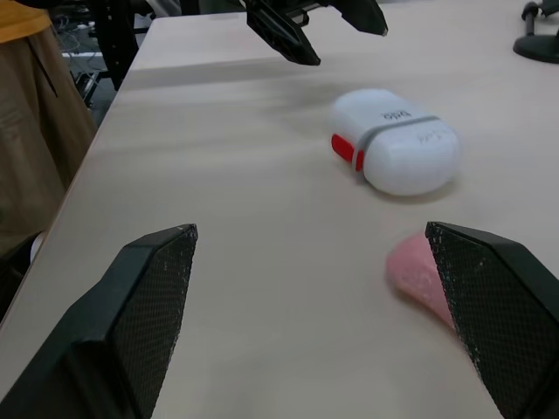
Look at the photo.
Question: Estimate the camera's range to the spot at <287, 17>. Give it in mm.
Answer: 277

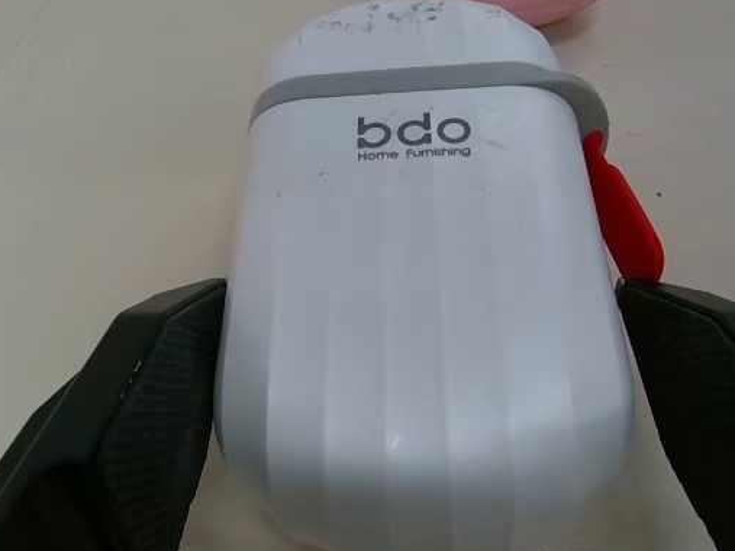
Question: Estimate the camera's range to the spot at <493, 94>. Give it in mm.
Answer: 100

